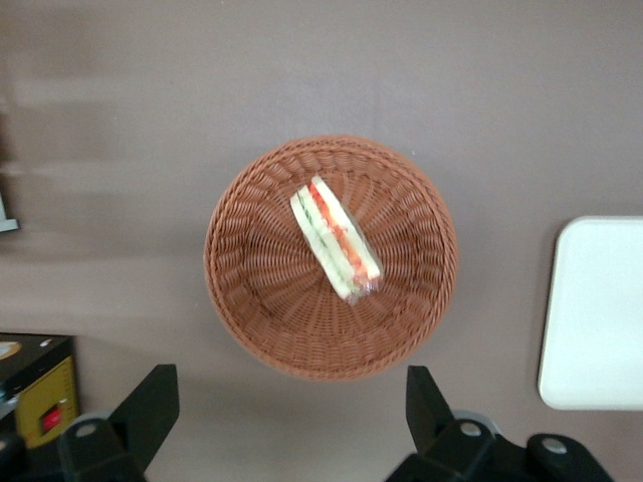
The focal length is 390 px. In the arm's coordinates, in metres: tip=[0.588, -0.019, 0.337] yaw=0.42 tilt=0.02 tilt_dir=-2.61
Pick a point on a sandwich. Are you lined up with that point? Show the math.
Sandwich: pixel (334, 239)
Spot straight below the gripper: (314, 258)
Offset right in the image ≈ 0.019 m
Offset up in the image ≈ 0.019 m
Image right, in the arm's axes = (cos(yaw), sin(yaw)) = (cos(0.42), sin(0.42)) = (0.913, 0.408)
Image up, in the arm's axes = (-sin(yaw), cos(yaw)) = (-0.408, 0.913)
Move = offset right · image right + offset up · image up = 0.019 · (0.913, 0.408) + 0.019 · (-0.408, 0.913) = (0.010, 0.025) m
Target = tip + move = (0.588, -0.019) + (0.010, 0.025) = (0.598, 0.006) m
Distance to move = √(0.010² + 0.025²) = 0.027 m
Lined up (within 0.02 m)? 0.027 ≥ 0.02, so no
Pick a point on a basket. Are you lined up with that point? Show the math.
Basket: pixel (242, 290)
Spot straight below the gripper: (314, 258)
Offset right in the image ≈ -0.095 m
Offset up in the image ≈ -0.058 m
Image right, in the arm's axes = (cos(yaw), sin(yaw)) = (cos(0.42), sin(0.42)) = (0.913, 0.408)
Image up, in the arm's axes = (-sin(yaw), cos(yaw)) = (-0.408, 0.913)
Move = offset right · image right + offset up · image up = -0.095 · (0.913, 0.408) + (-0.058) · (-0.408, 0.913) = (-0.063, -0.092) m
Target = tip + move = (0.588, -0.019) + (-0.063, -0.092) = (0.525, -0.111) m
Distance to move = √((-0.063)² + (-0.092)²) = 0.112 m
Lined up (within 0.02 m)? 0.112 ≥ 0.02, so no
